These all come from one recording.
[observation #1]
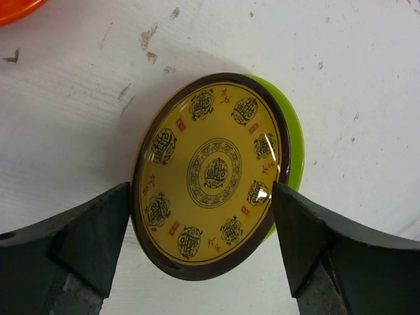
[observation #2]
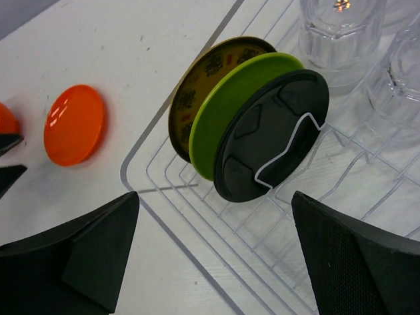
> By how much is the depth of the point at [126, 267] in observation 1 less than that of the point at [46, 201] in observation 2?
302 mm
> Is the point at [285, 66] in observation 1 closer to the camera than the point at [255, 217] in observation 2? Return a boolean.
true
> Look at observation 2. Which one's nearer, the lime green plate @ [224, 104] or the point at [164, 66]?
the lime green plate @ [224, 104]
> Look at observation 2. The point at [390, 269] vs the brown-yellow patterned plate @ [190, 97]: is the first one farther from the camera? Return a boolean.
false
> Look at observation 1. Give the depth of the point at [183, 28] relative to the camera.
195 mm
